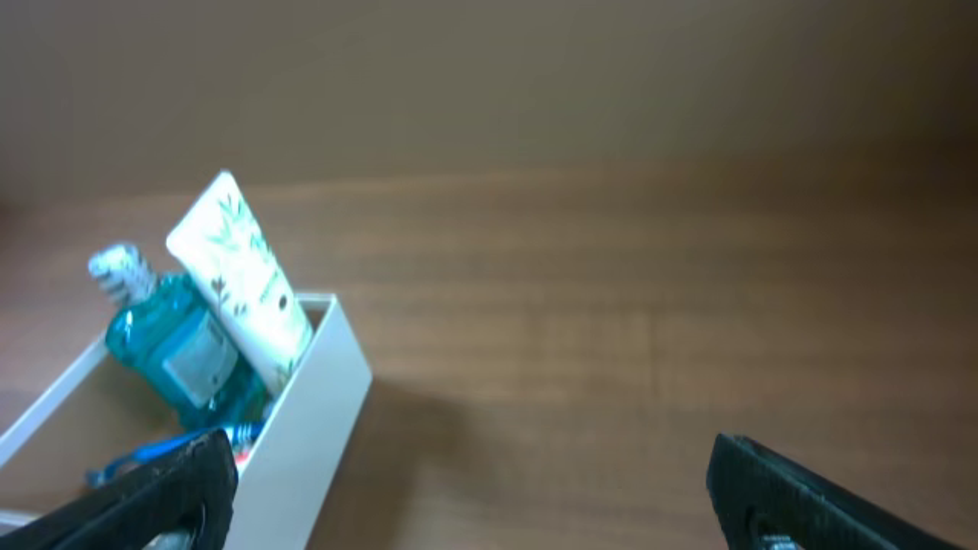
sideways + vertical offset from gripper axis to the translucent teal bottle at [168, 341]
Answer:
23.0 centimetres left; 12.1 centimetres down
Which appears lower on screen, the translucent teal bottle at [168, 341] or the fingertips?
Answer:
the fingertips
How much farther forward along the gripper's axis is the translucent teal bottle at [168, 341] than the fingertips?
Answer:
23.0 centimetres
